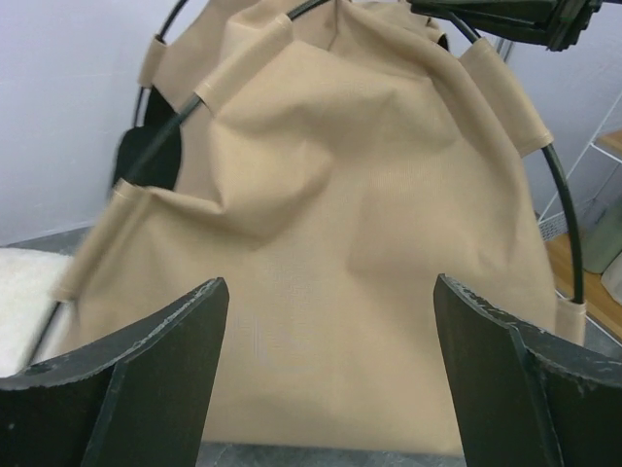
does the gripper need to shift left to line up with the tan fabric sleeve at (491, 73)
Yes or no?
no

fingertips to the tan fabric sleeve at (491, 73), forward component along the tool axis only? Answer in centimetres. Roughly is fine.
around 14cm

